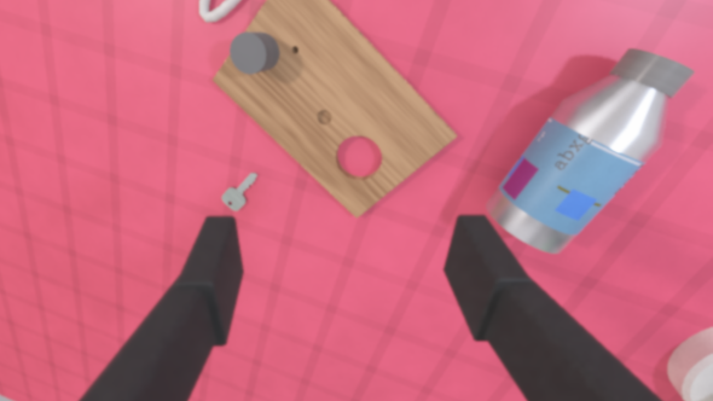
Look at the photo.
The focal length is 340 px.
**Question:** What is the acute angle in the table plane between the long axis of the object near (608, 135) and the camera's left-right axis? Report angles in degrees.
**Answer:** 66

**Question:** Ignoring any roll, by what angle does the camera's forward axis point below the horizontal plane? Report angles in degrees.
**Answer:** 63

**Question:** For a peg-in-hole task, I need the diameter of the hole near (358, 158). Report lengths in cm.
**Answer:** 3

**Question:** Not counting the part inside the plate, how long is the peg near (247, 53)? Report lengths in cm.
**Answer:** 2

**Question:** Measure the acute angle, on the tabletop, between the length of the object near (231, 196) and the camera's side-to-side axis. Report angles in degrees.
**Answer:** 45

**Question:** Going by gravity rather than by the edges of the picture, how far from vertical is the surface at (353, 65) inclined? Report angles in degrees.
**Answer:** 90

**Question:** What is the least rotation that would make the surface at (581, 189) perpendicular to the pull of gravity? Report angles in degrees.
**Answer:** 3

